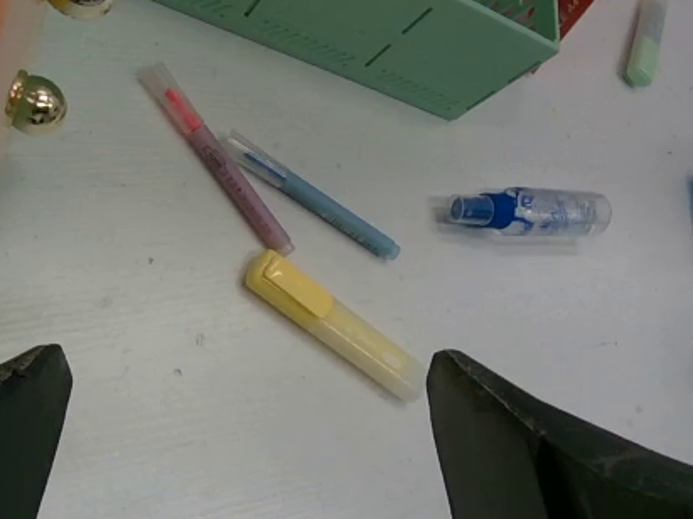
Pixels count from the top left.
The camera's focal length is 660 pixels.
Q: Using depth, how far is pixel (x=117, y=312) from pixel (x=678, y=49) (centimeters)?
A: Roughly 58.9 centimeters
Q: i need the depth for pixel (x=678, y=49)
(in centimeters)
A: Roughly 65.8 centimeters
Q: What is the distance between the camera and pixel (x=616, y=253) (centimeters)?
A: Roughly 52.1 centimeters
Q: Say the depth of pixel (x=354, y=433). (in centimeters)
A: Roughly 35.3 centimeters
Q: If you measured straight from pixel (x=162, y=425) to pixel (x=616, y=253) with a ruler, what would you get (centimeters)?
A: Roughly 37.2 centimeters
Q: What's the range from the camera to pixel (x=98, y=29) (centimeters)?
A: Roughly 33.2 centimeters
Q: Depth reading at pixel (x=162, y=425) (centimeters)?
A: Roughly 29.7 centimeters
